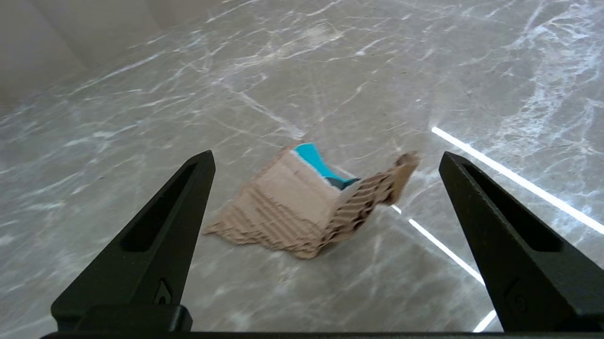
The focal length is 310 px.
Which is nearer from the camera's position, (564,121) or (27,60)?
(564,121)

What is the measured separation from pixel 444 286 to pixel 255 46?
295 millimetres

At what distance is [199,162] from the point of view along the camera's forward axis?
0.365 ft

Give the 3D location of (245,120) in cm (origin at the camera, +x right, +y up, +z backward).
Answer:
(-4.7, 4.5, -25.7)

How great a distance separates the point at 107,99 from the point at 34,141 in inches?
2.93

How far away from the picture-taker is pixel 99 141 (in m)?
0.270

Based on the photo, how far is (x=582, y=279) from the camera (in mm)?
66

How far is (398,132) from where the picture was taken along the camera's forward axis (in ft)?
0.729

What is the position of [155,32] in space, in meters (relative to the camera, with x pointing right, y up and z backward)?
(-0.164, 0.158, -0.340)

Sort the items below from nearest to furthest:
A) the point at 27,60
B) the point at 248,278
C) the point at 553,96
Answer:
the point at 248,278, the point at 553,96, the point at 27,60

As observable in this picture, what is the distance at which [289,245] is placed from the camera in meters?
0.178

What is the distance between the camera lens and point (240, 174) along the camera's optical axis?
22.0 cm

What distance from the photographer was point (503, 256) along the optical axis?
0.268ft

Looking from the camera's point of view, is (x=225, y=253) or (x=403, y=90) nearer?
(x=225, y=253)

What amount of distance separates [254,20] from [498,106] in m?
0.293

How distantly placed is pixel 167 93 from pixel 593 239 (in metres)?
0.337

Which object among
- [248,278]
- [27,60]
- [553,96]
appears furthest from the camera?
[27,60]

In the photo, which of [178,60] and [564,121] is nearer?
[564,121]

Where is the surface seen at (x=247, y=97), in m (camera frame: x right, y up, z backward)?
(-0.050, 0.070, -0.278)

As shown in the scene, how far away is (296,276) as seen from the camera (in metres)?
0.166

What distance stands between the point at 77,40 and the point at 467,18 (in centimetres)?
38.6

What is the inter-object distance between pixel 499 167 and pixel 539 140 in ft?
0.122

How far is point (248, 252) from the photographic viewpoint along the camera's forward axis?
179 millimetres
